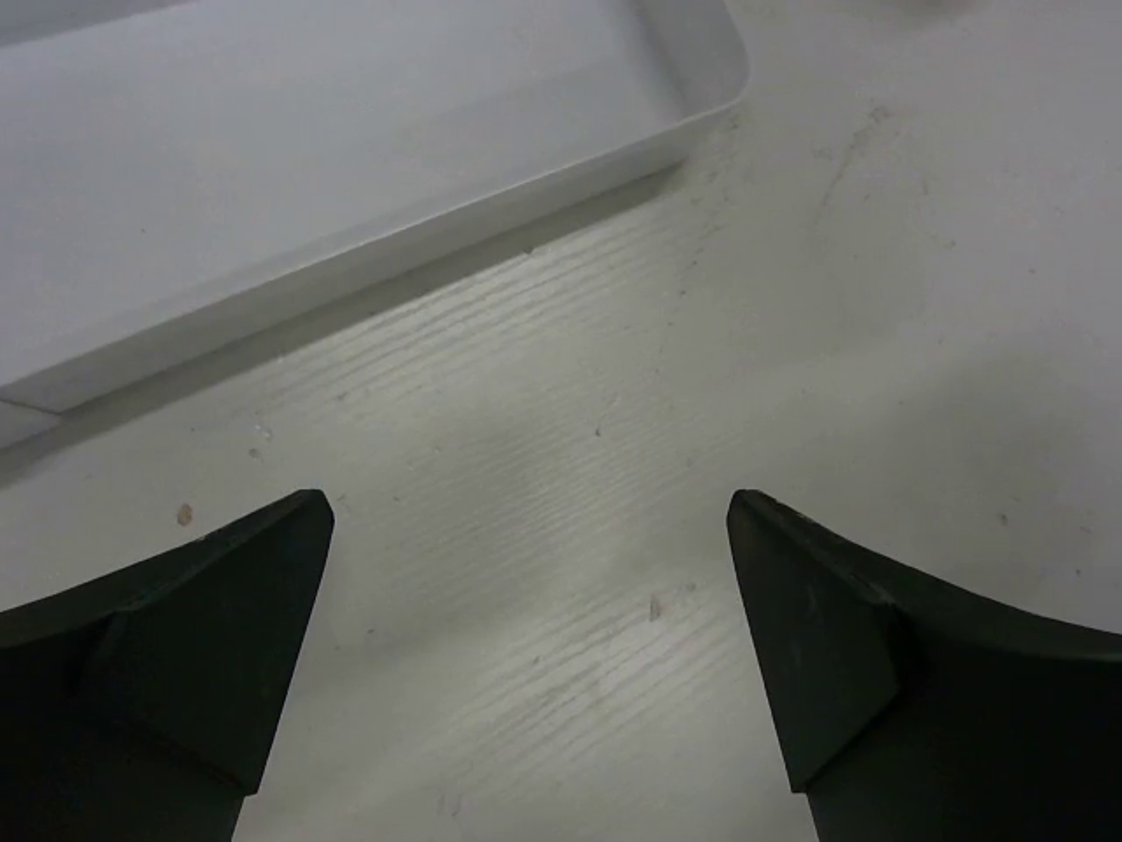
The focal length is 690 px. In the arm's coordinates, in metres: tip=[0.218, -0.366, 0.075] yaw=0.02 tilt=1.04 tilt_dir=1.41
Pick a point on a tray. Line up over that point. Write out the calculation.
Tray: at (220, 165)
Spot straight below the gripper: (474, 511)
Error right in the image ≈ -0.076 m
Error up in the image ≈ 0.100 m
Image right, in the arm's axes = (cos(yaw), sin(yaw)) = (cos(0.02), sin(0.02)) = (1.000, 0.020)
Image up, in the arm's axes = (-sin(yaw), cos(yaw)) = (-0.020, 1.000)
Move = error right · image right + error up · image up = -0.076 · (1.000, 0.020) + 0.100 · (-0.020, 1.000) = (-0.078, 0.098) m
Target = tip + move = (0.218, -0.366) + (-0.078, 0.098) = (0.140, -0.268) m
Length of the move = √((-0.078)² + 0.098²) = 0.125 m
Already lined up (within 0.02 m)? 0.125 ≥ 0.02, so no
